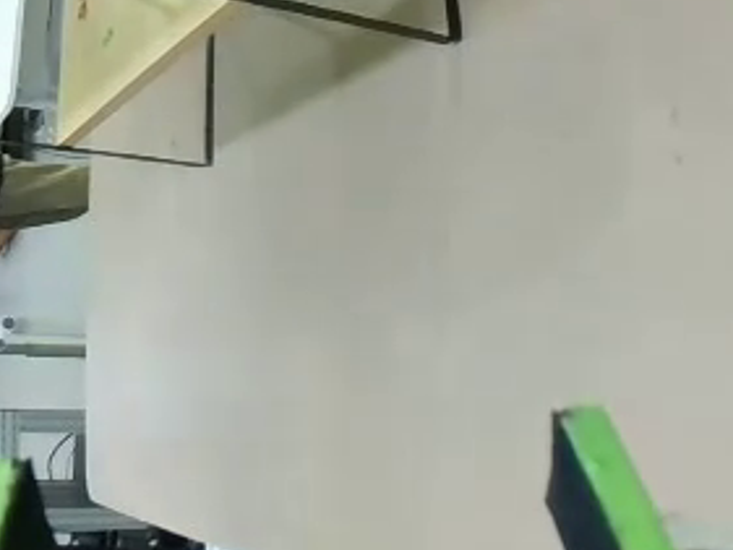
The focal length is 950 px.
Say which is more distant from the camera: the spot at (666, 50) or the spot at (71, 69). The spot at (71, 69)
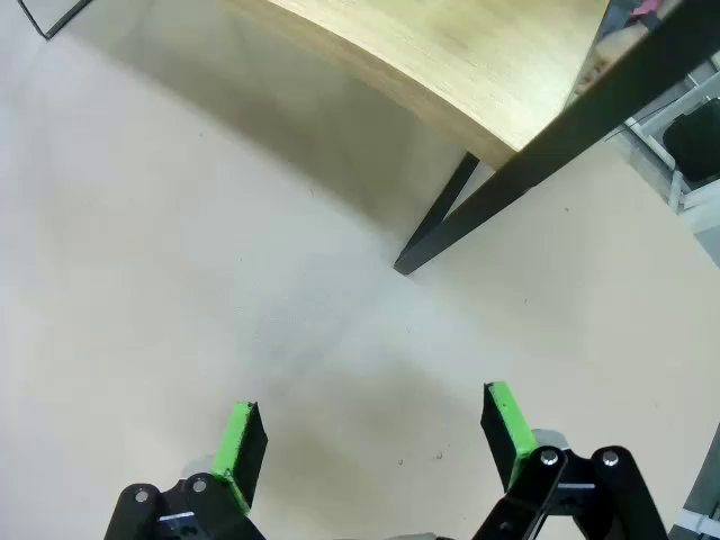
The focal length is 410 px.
Say which is more distant from the camera: the spot at (695, 246) or the spot at (289, 316). The spot at (695, 246)
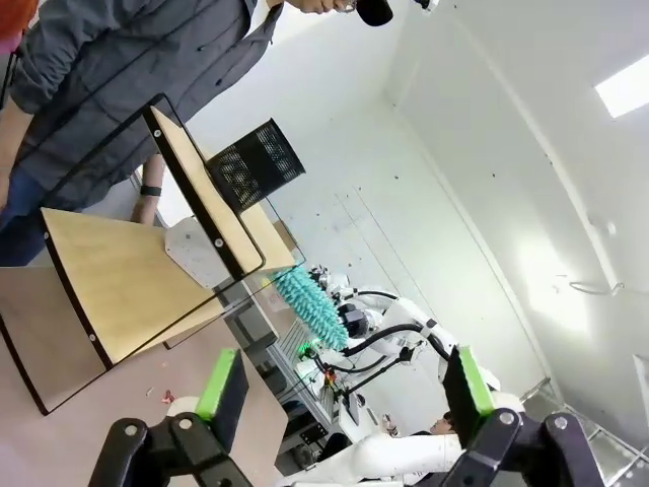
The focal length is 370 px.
Say which is more distant from the camera: the spot at (638, 332) or the spot at (586, 293). The spot at (586, 293)
